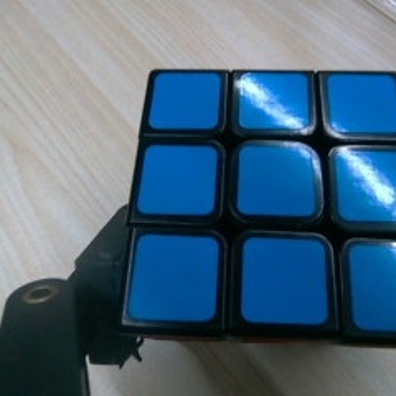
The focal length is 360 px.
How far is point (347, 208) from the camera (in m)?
0.067
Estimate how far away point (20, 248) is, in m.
0.122
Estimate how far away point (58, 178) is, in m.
0.132
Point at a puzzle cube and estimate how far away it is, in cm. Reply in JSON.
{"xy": [277, 201], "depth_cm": 6.7}
